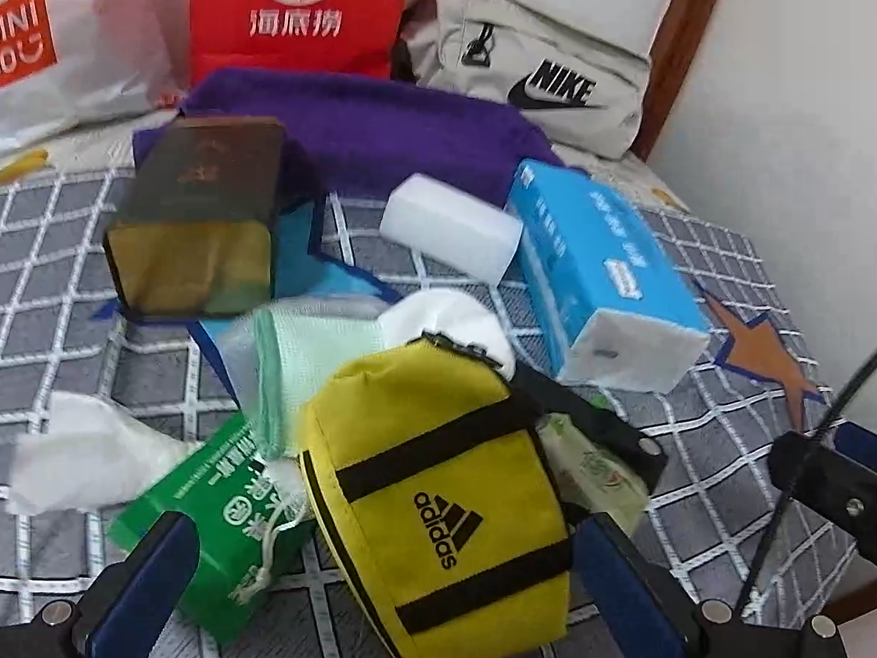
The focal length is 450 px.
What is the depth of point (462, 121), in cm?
41.7
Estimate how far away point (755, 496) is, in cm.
19.1
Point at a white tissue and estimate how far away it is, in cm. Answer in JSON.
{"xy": [96, 459], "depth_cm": 13.2}
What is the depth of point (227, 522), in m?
0.142
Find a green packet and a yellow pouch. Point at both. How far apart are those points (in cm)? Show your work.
Green packet: at (234, 505), depth ≈ 14.6 cm
Yellow pouch: at (429, 482), depth ≈ 13.7 cm
Gap across the image ≈ 6.7 cm
Depth gap = 14.6 − 13.7 = 0.9 cm
Total distance = √(gap across the image² + depth gap²) = √(6.7² + 0.9²) = 6.8 cm
